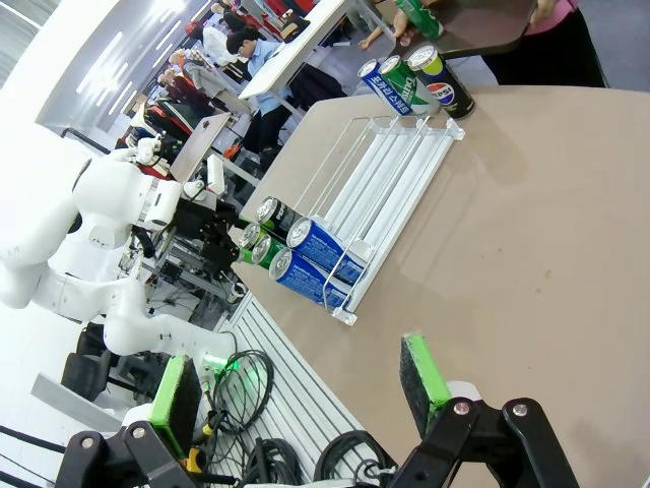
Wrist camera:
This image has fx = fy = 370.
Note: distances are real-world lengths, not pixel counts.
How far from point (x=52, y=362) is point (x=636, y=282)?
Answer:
432.3 cm
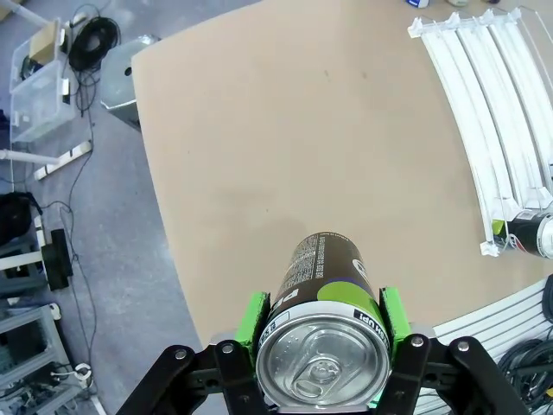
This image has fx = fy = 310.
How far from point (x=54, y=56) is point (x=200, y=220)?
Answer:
180.1 cm
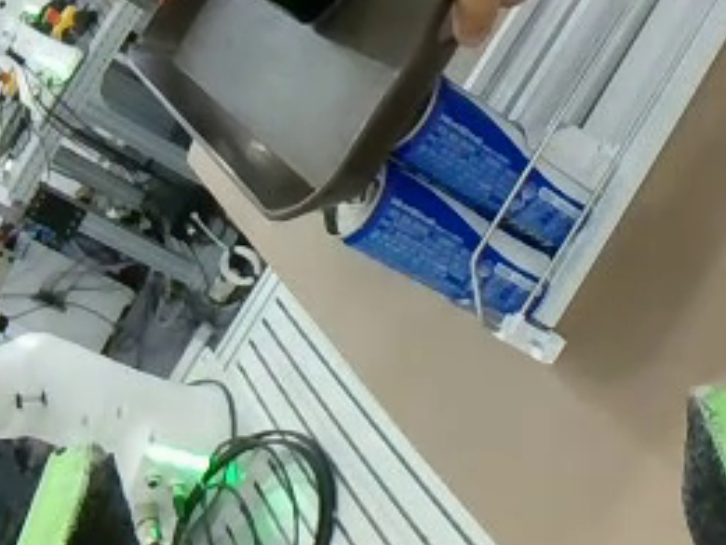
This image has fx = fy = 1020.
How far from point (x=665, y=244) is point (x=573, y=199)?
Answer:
6.1 cm
